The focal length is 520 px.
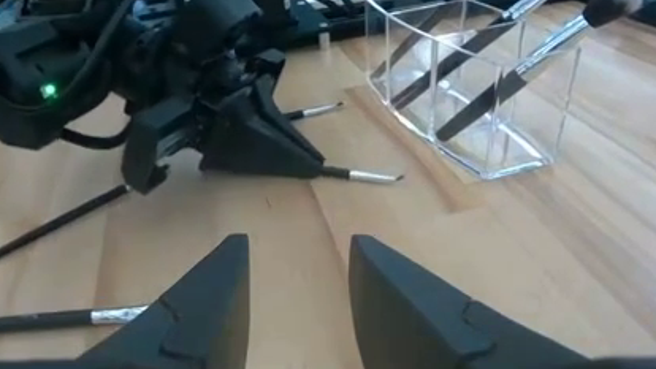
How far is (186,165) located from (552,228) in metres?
0.243

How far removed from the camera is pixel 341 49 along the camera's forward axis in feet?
1.816

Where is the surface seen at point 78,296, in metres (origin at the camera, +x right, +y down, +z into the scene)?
(-0.137, 0.062, 0.266)

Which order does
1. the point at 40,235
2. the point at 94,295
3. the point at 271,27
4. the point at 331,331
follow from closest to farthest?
the point at 331,331
the point at 94,295
the point at 40,235
the point at 271,27

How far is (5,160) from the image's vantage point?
1.307ft

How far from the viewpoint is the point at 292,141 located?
34.0cm

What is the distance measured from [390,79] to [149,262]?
27.3 cm

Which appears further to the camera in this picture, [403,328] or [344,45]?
[344,45]

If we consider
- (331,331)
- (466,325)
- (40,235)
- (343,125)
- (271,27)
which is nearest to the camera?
(466,325)

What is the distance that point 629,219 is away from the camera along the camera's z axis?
30.3 centimetres

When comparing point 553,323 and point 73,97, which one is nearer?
point 553,323

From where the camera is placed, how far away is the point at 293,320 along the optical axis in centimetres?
25.1

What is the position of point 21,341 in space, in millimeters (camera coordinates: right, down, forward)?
(-156, 80, 243)

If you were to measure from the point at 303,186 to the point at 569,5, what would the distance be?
0.443m

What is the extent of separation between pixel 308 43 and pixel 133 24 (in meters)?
0.291

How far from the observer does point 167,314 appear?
6.7cm

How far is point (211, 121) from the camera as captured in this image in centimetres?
32.0

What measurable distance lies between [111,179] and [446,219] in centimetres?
23.6

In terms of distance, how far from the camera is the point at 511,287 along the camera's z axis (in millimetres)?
264

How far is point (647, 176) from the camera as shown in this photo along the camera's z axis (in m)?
0.336

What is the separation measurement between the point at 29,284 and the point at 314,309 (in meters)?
0.166

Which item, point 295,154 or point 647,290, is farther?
point 295,154

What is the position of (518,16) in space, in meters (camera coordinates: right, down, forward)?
(0.123, -0.110, 0.352)
